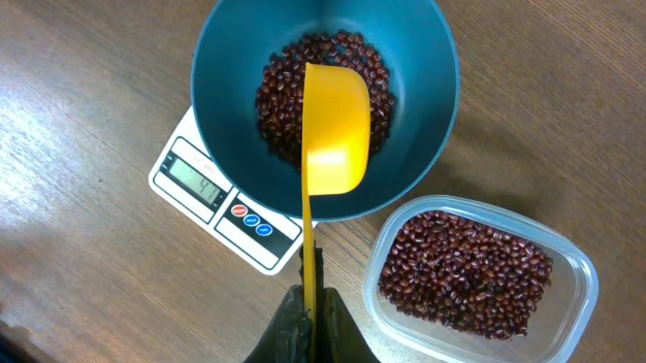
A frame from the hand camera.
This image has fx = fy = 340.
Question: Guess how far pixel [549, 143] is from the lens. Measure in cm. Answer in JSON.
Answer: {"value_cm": 30.1}

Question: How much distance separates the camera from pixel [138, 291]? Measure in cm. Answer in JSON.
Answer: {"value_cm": 34.3}

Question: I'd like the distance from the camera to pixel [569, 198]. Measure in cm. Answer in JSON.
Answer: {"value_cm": 30.5}

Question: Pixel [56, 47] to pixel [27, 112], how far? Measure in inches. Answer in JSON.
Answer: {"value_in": 2.8}

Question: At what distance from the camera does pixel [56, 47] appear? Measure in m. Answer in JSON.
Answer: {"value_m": 0.319}

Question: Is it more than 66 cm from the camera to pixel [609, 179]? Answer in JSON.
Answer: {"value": false}

